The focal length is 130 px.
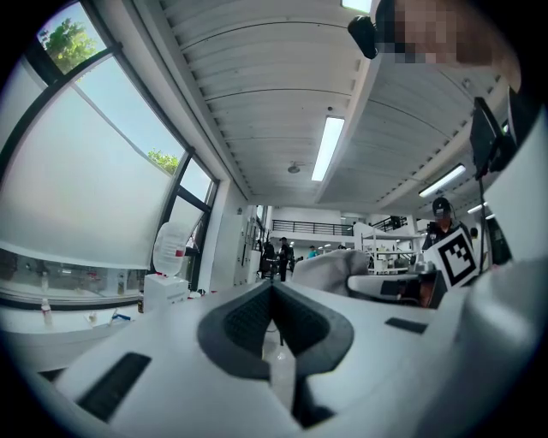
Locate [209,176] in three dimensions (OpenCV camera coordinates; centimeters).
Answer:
(-120.3, -83.2, 227.2)

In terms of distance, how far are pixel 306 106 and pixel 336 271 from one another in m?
1.795

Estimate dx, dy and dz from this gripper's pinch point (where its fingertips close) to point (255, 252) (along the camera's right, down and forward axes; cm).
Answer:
(-39.7, 72.4, 286.5)

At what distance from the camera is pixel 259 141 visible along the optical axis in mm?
1848

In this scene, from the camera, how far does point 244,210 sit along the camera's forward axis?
3.441m

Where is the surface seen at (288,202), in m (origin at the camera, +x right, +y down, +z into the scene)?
(0.437, -0.482, 3.496)

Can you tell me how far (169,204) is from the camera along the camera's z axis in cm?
138.6

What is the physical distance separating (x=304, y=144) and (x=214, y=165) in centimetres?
154.6

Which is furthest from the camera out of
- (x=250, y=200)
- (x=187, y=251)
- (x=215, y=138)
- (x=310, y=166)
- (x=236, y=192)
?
(x=250, y=200)

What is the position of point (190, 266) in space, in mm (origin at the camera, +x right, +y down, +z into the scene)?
(-1449, 831, 2007)

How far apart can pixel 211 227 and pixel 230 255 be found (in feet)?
2.093

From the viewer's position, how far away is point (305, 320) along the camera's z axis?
67 mm

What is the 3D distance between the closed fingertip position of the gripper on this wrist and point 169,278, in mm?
1263

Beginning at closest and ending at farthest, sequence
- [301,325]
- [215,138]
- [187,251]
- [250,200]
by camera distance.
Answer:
[301,325]
[215,138]
[187,251]
[250,200]

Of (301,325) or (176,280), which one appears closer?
(301,325)

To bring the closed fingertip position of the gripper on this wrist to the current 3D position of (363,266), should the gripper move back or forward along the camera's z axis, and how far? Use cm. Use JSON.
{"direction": "forward", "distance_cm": 6.5}

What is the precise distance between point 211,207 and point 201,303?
2.542 metres

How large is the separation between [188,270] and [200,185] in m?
1.544

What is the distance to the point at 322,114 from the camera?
1.278 metres

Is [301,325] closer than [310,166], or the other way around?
[301,325]

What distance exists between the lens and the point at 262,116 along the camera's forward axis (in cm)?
142.8

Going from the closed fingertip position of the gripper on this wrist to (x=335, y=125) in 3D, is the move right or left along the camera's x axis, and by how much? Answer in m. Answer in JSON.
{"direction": "right", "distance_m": 0.652}

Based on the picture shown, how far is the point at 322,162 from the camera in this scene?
1.680m

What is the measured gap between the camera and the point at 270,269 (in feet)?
11.901

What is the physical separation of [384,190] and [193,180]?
410.9 cm

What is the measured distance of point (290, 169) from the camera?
1.893 metres

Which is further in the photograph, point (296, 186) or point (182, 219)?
point (296, 186)
